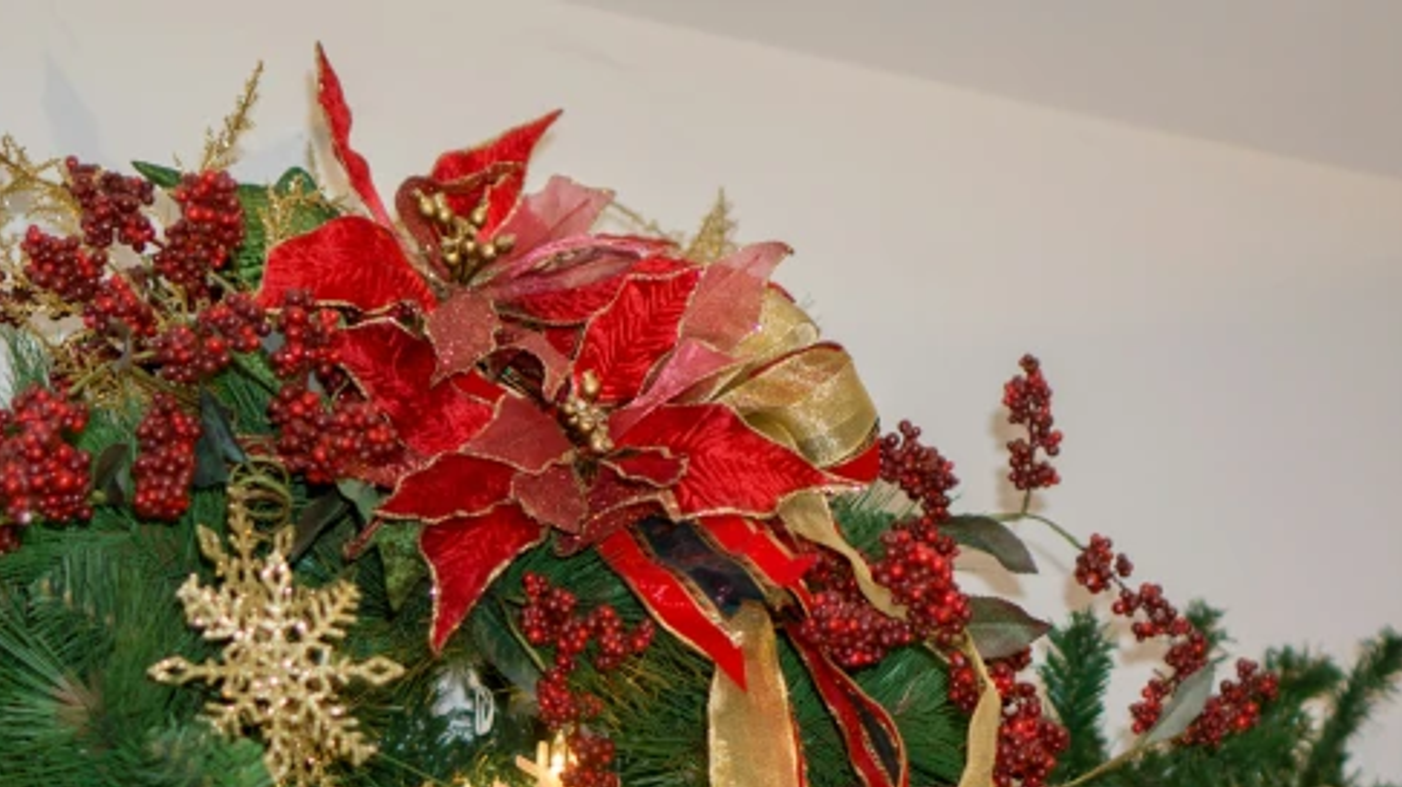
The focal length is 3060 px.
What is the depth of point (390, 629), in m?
1.396
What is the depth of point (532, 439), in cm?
133.1
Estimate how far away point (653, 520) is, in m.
1.414
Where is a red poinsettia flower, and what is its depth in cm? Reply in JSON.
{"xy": [627, 459], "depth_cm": 135.8}
